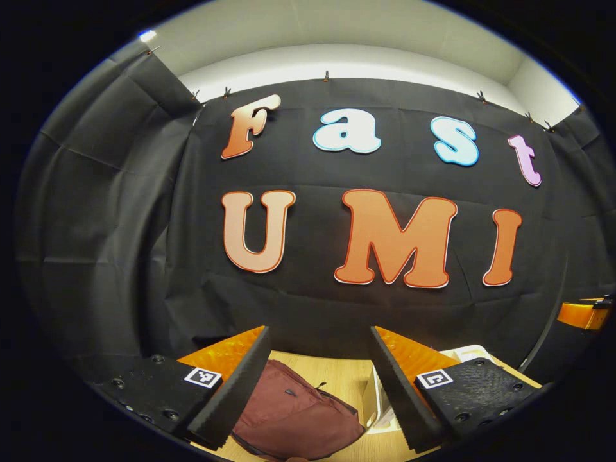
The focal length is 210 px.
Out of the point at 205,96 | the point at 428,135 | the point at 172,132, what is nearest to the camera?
the point at 428,135

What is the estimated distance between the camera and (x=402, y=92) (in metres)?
0.622

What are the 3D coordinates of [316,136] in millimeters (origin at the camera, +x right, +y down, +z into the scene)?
(26, -390, 674)

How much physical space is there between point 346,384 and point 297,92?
129.4 cm

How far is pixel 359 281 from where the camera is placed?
2.008 ft

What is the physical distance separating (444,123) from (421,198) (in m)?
0.405

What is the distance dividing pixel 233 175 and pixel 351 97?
0.605m

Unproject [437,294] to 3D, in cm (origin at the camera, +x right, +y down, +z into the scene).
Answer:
(42.7, 23.7, 55.4)

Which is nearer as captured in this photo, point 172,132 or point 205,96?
point 172,132

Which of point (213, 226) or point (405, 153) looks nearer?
point (405, 153)

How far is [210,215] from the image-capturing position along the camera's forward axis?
2.429 ft

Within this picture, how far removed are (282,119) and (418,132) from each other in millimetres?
524

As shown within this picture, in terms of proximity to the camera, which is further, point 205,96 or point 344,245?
point 205,96

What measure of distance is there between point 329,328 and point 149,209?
84.1 cm

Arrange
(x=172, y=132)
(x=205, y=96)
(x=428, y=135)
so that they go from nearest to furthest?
(x=428, y=135) < (x=172, y=132) < (x=205, y=96)

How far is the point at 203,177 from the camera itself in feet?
2.471

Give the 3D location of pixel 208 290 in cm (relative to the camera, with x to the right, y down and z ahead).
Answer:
(-41.4, 27.7, 74.4)

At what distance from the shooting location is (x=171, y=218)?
0.694 meters

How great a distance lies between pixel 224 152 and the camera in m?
0.734

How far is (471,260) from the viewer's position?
522 mm

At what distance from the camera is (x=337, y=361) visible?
64.4cm

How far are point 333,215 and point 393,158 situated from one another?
1.013ft

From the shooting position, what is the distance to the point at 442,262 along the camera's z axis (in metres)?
0.547
